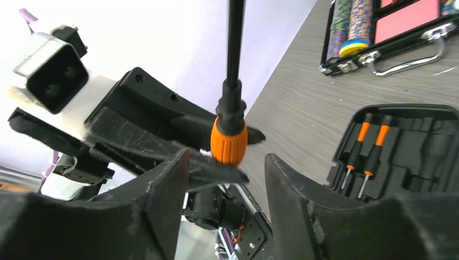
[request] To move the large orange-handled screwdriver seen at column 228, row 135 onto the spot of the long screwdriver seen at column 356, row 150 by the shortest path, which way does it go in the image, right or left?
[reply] Right.
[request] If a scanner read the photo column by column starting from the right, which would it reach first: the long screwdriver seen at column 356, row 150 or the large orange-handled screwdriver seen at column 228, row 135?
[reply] The long screwdriver.
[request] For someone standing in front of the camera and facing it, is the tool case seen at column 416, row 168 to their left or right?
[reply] Left.
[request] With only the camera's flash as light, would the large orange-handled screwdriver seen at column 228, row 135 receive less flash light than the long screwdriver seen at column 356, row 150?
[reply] No.
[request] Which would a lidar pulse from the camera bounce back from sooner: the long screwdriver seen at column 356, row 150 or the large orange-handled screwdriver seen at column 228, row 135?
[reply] The large orange-handled screwdriver.
